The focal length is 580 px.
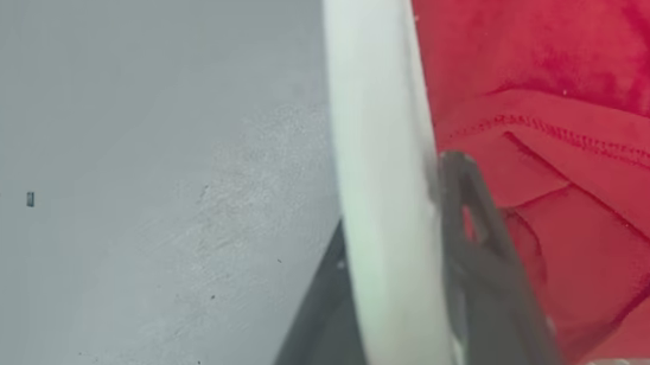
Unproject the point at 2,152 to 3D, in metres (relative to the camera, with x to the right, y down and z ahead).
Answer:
(-0.228, -0.023, 0.464)

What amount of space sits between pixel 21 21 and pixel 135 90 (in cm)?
9.6

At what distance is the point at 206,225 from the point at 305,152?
8.9cm

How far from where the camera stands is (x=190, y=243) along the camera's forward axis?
0.455 m

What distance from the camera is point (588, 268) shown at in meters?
0.221

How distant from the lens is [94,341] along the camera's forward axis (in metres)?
0.463

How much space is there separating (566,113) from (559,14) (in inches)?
1.73

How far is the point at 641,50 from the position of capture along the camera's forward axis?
0.212 metres

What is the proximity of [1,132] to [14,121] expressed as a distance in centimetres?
1.2

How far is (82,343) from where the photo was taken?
1.521ft

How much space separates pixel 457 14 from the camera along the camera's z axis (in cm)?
23.2

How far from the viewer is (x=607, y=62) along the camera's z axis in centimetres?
21.6

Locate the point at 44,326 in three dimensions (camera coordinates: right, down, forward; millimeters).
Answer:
(-196, 102, 465)

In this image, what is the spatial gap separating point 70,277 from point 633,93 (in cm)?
40.4

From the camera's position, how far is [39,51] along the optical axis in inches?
18.13

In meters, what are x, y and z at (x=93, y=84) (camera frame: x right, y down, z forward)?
(-0.166, -0.073, 0.459)

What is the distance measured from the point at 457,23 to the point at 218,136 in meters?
0.259

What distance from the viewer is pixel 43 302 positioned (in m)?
0.465
